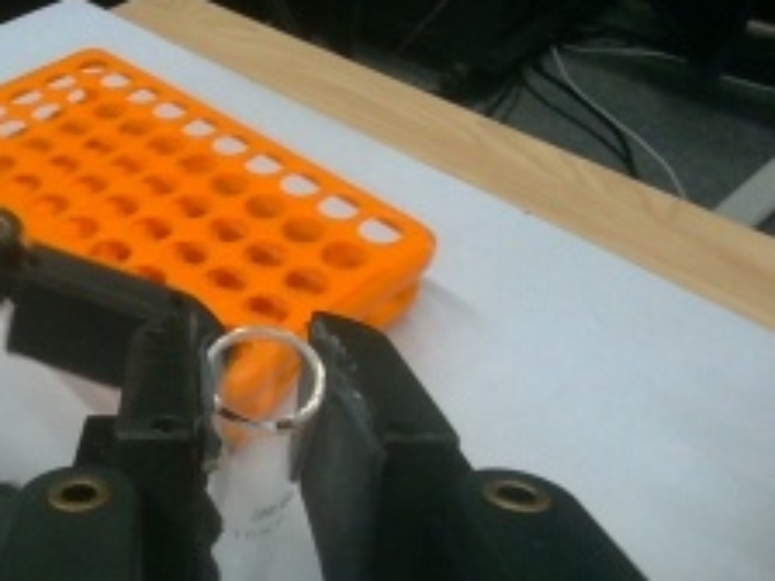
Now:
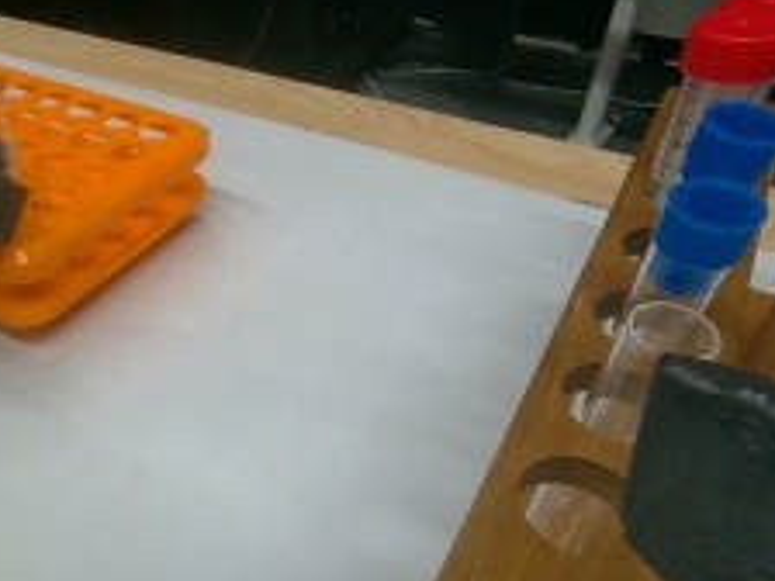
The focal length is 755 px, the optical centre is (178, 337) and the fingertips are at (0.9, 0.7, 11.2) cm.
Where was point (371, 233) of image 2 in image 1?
[596, 371]
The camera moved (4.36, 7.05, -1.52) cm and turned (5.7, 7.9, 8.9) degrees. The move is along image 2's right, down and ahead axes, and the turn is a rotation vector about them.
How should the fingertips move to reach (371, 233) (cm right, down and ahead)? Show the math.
Match in image 1: (596, 371)
Lens distortion: small
Without the rotation = (596, 371) rotated by (-5.7, -7.9, -8.9) degrees = (477, 388)
Parallax in y = 388 - 233 = 155 px
Pixels from centre = 388 - 337 = 51 px
Depth = (focal length * move down - pixels from centre * move ahead) / parallax = (755 * 7.05 - 51 * (-1.52)) / 155 = (5322.75 - (-77.52)) / 155 = 5400.27 / 155 = 34.8 cm
Right of the camera = (x - centre x) * depth / focal length = (371 - 178) * 34.8 / 755 = 8.9 cm
Down from the camera = (y - centre y) * depth / focal length = (233 - 337) * 34.8 / 755 = -4.8 cm
Offset = (right, down, depth) - fingertips = (8.9, -4.8, 34.8) - (0.9, 0.7, 11.2) = (8.0, -5.5, 23.6) cm
Would closing now pinch that exact spot? no
